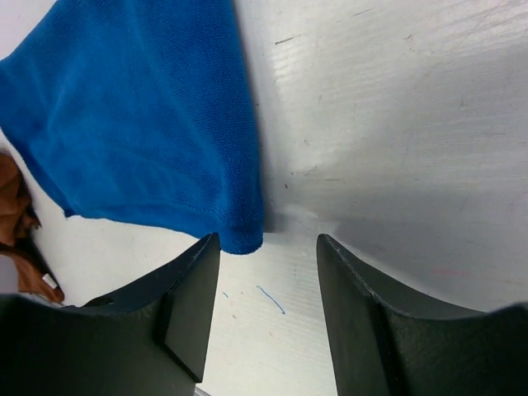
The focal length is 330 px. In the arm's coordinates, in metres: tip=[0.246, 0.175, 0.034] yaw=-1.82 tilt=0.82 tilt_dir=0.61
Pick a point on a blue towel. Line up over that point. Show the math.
Blue towel: pixel (127, 115)
Spot straight below the gripper: (298, 223)
Error right in the image ~ -0.118 m
Error up in the image ~ 0.047 m
Image right, in the arm's axes = (cos(yaw), sin(yaw)) = (cos(-1.82), sin(-1.82)) = (-0.247, -0.969)
Image up, in the arm's axes = (-sin(yaw), cos(yaw)) = (0.969, -0.247)
Move = error right * image right + error up * image up = -0.118 * (-0.247, -0.969) + 0.047 * (0.969, -0.247) = (0.075, 0.103) m
New position = tip + move = (0.246, 0.175) + (0.075, 0.103) = (0.321, 0.278) m
Length of the move = sqrt(0.075**2 + 0.103**2) = 0.127 m
Lined up before the move (within 0.02 m)? 0.127 >= 0.02, so no
